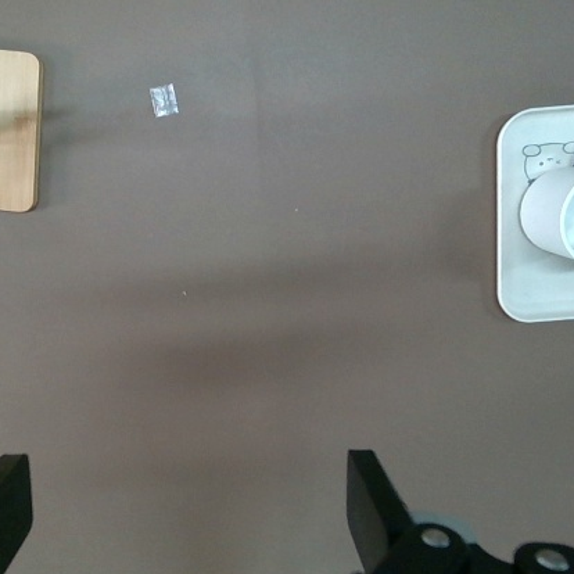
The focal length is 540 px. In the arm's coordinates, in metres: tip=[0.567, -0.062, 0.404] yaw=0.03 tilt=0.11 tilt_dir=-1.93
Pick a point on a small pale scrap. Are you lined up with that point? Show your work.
Small pale scrap: at (164, 101)
Spot straight below the gripper: (233, 246)
Offset right in the image ≈ -0.068 m
Offset up in the image ≈ 0.150 m
Image right, in the arm's axes = (cos(yaw), sin(yaw)) = (cos(0.03), sin(0.03)) = (1.000, 0.030)
Image up, in the arm's axes = (-sin(yaw), cos(yaw)) = (-0.030, 1.000)
Move = offset right × image right + offset up × image up = -0.068 × (1.000, 0.030) + 0.150 × (-0.030, 1.000) = (-0.073, 0.148) m
New position = tip + move = (0.567, -0.062) + (-0.073, 0.148) = (0.494, 0.086) m
Length of the move = √((-0.073)² + 0.148²) = 0.165 m
Lined up (within 0.02 m)? 0.165 ≥ 0.02, so no
